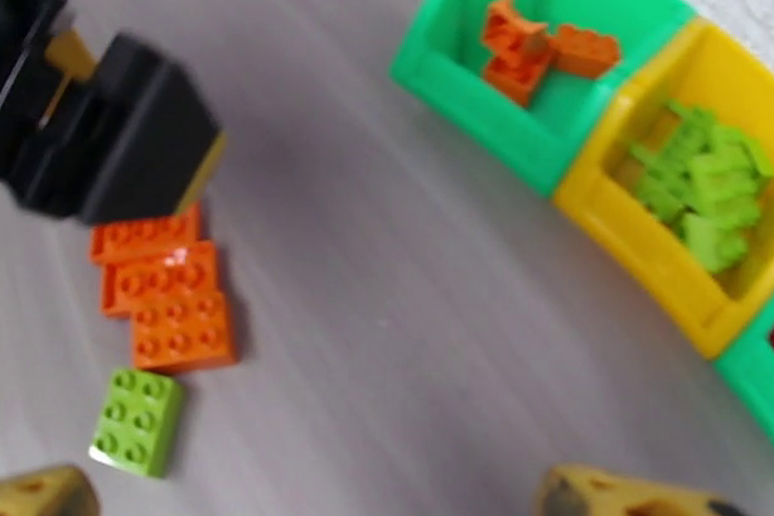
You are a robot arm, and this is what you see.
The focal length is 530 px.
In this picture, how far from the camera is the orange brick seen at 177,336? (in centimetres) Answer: Approx. 23.8cm.
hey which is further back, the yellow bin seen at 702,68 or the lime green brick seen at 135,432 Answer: The yellow bin.
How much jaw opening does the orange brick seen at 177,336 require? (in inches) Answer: Approx. 1.4in.
